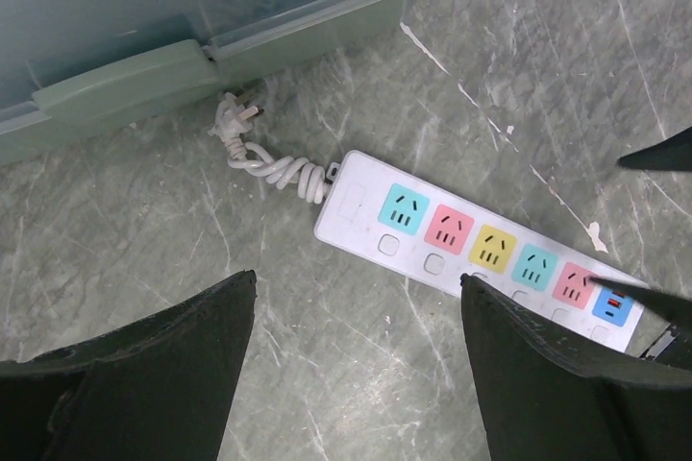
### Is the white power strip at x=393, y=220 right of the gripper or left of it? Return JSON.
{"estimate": "right"}

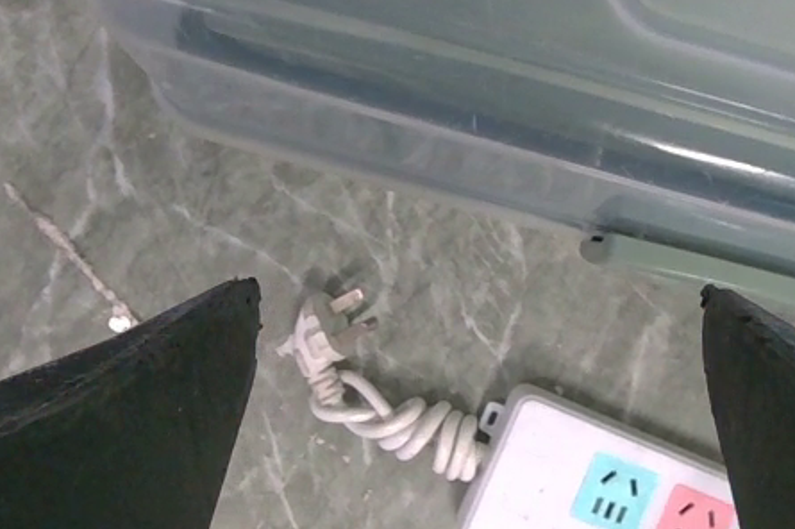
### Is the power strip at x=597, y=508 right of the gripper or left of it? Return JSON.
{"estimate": "right"}

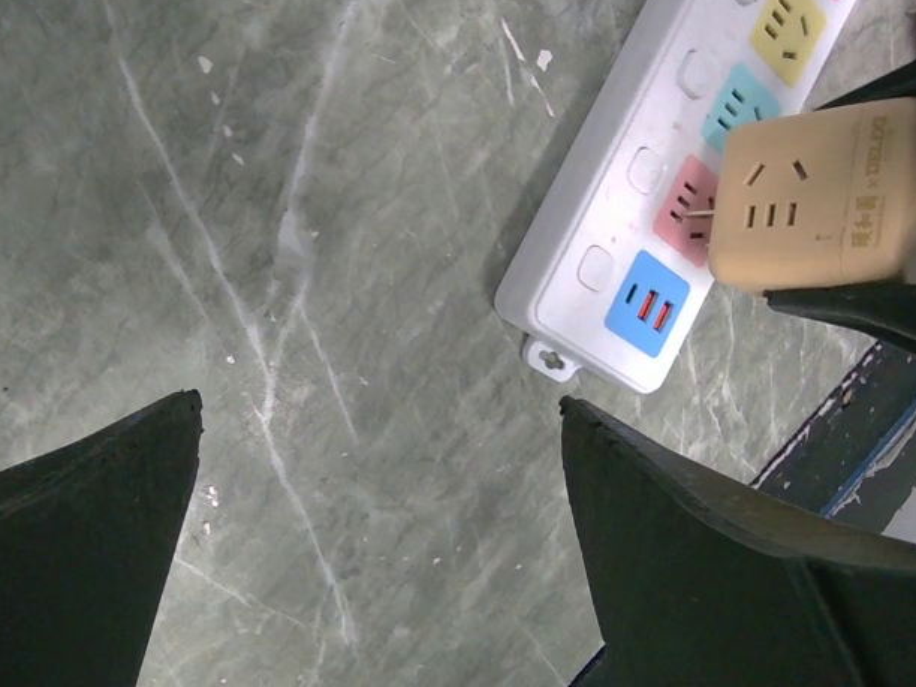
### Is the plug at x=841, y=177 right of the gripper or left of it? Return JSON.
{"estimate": "right"}

